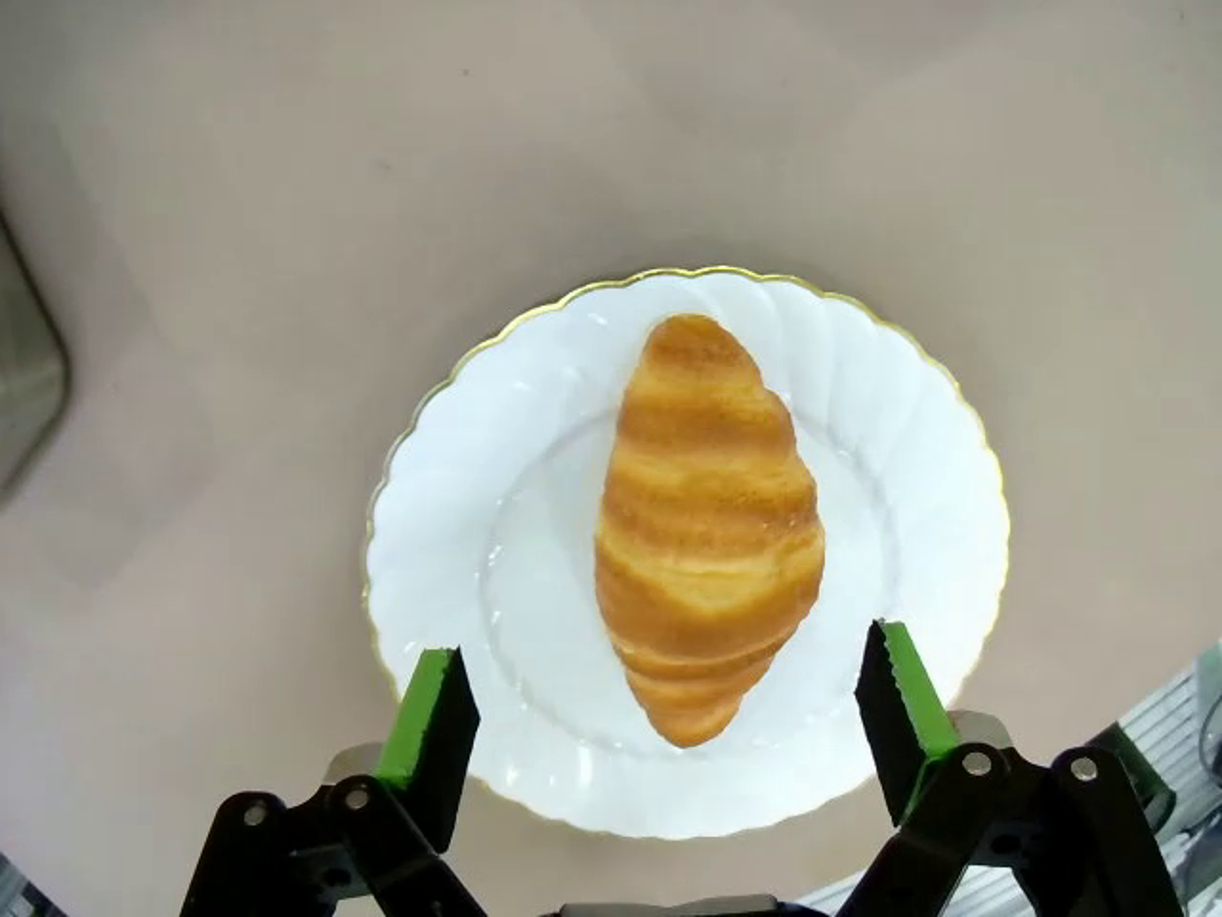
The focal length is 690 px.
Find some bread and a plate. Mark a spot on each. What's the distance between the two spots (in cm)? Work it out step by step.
Bread: pixel (711, 533), depth ~ 18.1 cm
Plate: pixel (485, 501), depth ~ 21.7 cm
Gap across the image ~ 6.6 cm
Depth gap = 21.7 - 18.1 = 3.6 cm
Total distance = sqrt(gap across the image**2 + depth gap**2) = sqrt(6.6**2 + 3.6**2) = 7.5 cm
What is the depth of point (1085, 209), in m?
0.192
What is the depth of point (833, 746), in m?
0.252
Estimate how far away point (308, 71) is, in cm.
18.2
